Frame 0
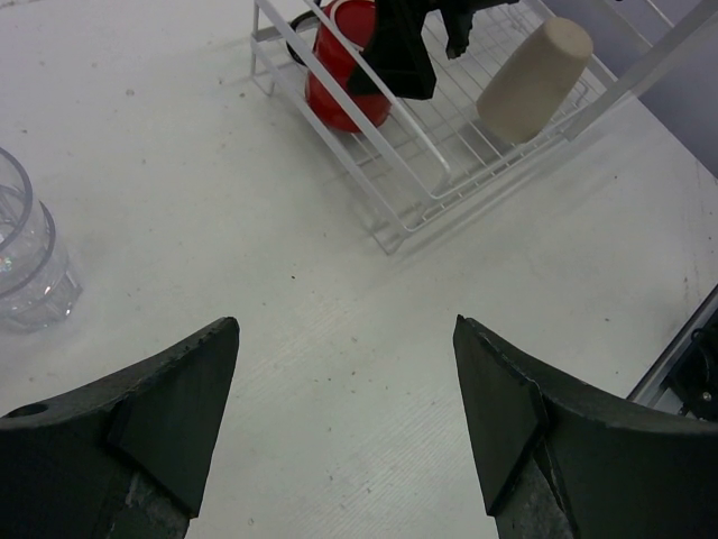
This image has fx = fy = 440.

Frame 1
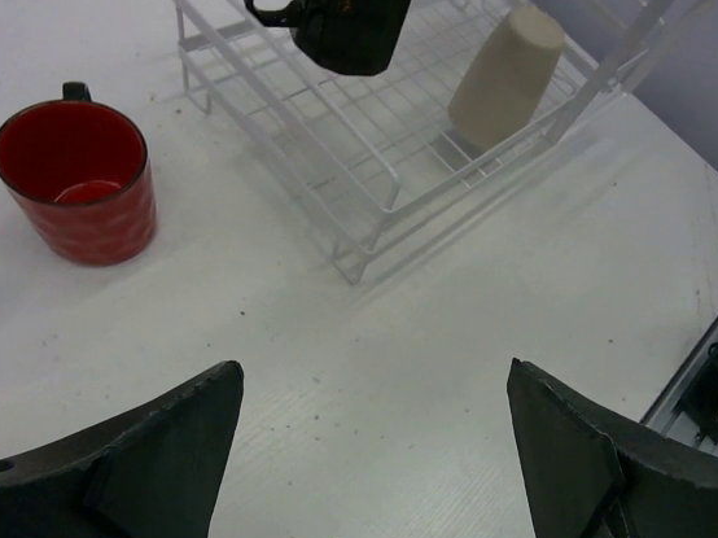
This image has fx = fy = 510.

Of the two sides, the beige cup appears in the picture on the right.
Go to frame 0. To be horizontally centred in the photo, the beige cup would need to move left.
